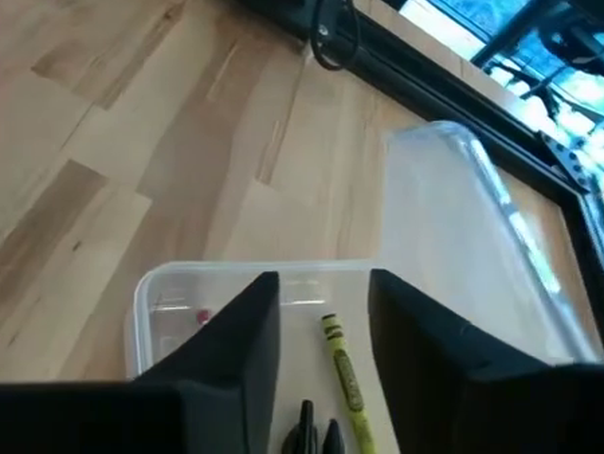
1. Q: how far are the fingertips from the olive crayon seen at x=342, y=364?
Distance is 0.123m.
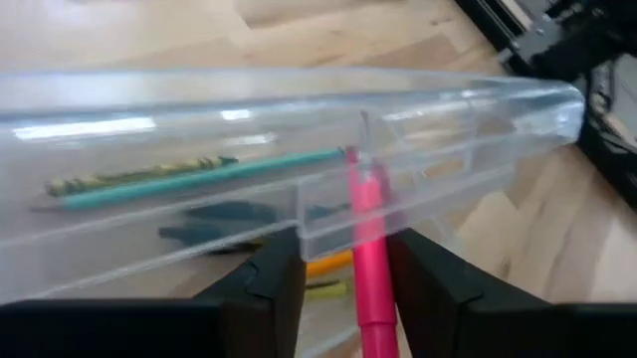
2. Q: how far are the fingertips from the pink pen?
Distance is 0.021m.
